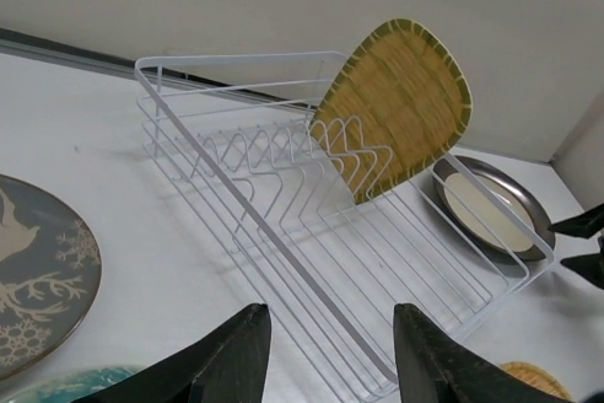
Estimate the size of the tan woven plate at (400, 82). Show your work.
True size ≈ 16.9 cm
Edge pixels: (353, 54), (428, 165)
Apparent size = √((428 - 353)² + (165 - 54)²) = 134 px
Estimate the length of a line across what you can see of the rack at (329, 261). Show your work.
True size ≈ 46.2 cm
Edge pixels: (214, 56), (451, 336)
Apparent size = √((451 - 214)² + (336 - 56)²) = 367 px
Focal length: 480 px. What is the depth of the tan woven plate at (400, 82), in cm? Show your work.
Distance from the camera = focal length × true size / apparent size = 480 × 16.9 / 134 = 60.5 cm
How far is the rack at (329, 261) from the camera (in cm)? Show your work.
Distance from the camera = focal length × true size / apparent size = 480 × 46.2 / 367 = 60.4 cm
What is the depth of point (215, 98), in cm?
67.4
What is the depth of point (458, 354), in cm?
10.0
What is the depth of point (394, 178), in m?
0.61
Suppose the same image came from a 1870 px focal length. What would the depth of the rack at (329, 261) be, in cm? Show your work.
Distance from the camera = focal length × true size / apparent size = 1870 × 46.2 / 367 = 235.4 cm
